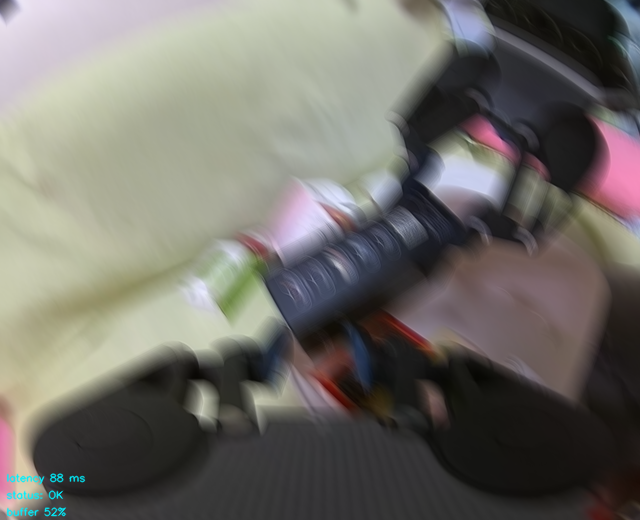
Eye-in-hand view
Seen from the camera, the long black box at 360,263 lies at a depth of 15.5 centimeters.
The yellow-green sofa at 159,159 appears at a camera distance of 34.5 centimeters.
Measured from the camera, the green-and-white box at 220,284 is 43.1 centimeters away.
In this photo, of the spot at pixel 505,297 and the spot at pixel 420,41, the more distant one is the spot at pixel 420,41.
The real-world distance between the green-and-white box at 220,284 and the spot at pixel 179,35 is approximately 37.5 centimeters.
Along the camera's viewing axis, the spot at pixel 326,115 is 42.9 centimeters out.
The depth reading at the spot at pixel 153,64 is 28.6 centimeters.
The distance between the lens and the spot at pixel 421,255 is 15.6 centimeters.
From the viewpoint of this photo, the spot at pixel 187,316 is 46.5 centimeters away.
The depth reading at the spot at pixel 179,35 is 28.8 centimeters.
